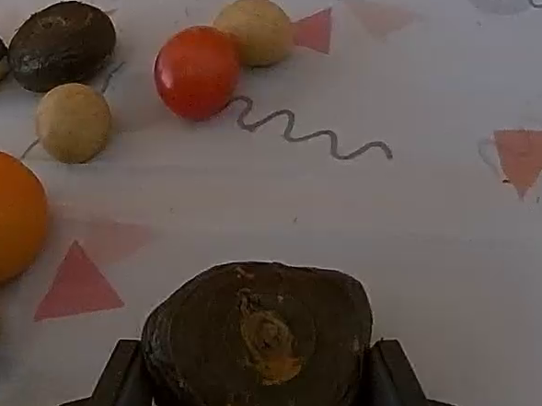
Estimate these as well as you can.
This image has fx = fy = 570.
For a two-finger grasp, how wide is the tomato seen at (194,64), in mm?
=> Probably around 27 millimeters.
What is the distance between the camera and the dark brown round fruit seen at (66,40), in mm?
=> Roughly 195 millimeters.
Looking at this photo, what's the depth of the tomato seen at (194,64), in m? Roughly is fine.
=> I'd say 0.17 meters.
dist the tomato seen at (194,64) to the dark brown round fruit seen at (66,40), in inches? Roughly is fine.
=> The distance is about 2 inches.
